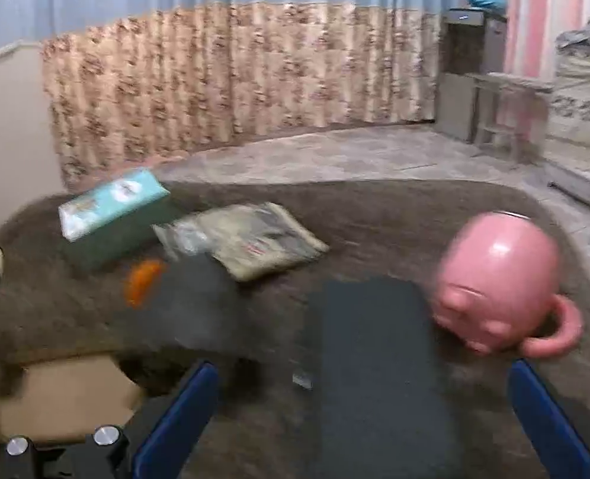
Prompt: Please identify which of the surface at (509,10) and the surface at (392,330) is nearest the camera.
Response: surface at (392,330)

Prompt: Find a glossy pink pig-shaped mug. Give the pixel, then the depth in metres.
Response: (499,280), 0.19 meters

